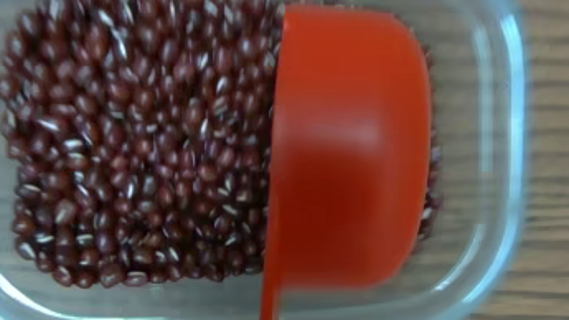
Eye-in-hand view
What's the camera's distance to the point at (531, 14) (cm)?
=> The point at (531, 14) lies at roughly 22.7 centimetres from the camera.
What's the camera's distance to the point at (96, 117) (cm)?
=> The point at (96, 117) lies at roughly 16.1 centimetres from the camera.
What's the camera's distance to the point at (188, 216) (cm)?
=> The point at (188, 216) lies at roughly 17.3 centimetres from the camera.
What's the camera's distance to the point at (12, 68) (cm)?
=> The point at (12, 68) lies at roughly 15.3 centimetres from the camera.
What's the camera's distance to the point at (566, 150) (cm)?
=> The point at (566, 150) lies at roughly 22.9 centimetres from the camera.
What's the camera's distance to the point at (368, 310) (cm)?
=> The point at (368, 310) lies at roughly 21.7 centimetres from the camera.
